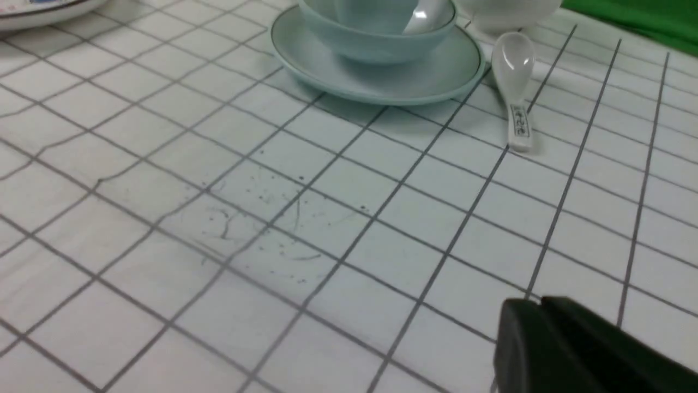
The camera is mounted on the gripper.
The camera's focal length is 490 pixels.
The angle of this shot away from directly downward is 47 deg.
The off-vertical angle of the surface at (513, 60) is 69 deg.
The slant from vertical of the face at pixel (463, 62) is 73 deg.
